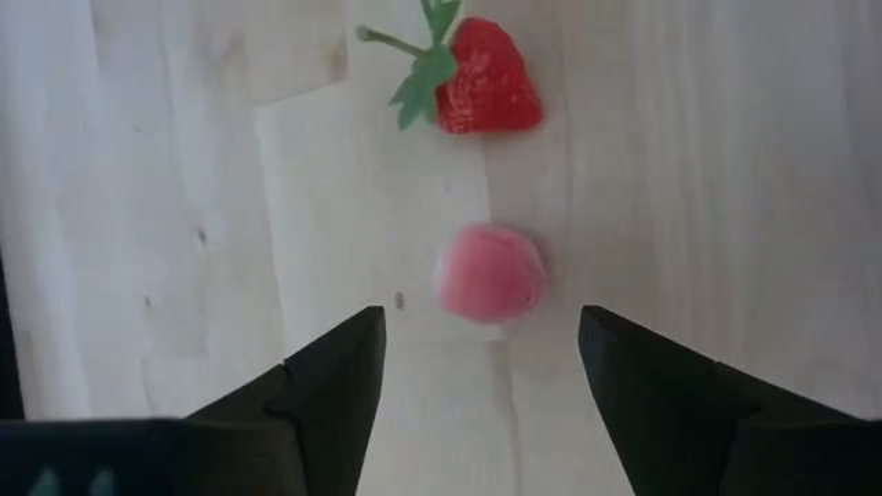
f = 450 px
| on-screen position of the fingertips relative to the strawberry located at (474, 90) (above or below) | below |
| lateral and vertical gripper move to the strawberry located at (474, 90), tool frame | 0.2 centimetres left, 5.5 centimetres up |
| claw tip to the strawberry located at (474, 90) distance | 6.4 centimetres |
